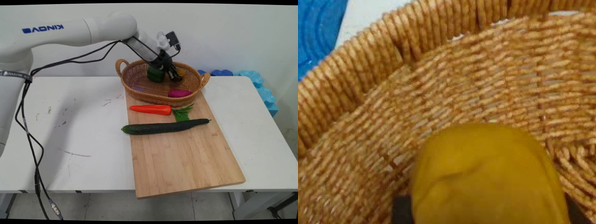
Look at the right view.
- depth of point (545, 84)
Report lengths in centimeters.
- 25 centimeters
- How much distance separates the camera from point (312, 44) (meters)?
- 0.37 meters
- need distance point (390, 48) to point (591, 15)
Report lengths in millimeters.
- 72 millimeters
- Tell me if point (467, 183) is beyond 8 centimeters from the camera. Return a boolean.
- true
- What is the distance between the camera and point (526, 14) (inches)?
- 9 inches
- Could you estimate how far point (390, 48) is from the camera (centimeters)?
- 21 centimeters
